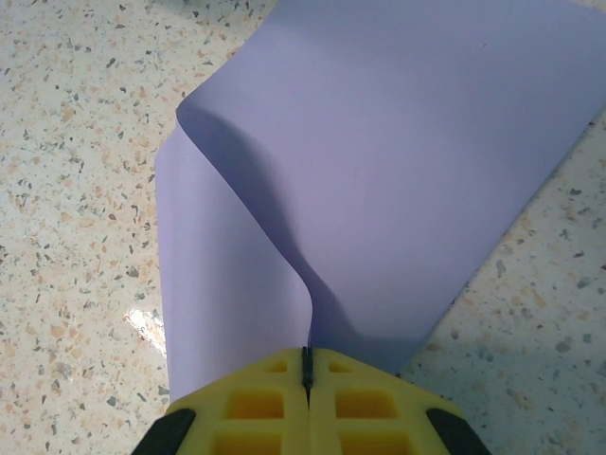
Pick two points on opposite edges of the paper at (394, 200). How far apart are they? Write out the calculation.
Physical span ~ 10.9 cm
Edges: (157, 200), (528, 200)
Apparent span = 528 - 157 = 371 px
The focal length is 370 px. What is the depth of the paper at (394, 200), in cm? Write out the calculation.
Depth = focal length * physical span / apparent span = 370 * 10.9 / 371 = 10.9 cm
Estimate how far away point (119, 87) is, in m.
0.131
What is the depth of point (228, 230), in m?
0.105
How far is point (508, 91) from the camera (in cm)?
10.3
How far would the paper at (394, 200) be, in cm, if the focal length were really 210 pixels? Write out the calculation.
Depth = focal length * physical span / apparent span = 210 * 10.9 / 371 = 6.2 cm
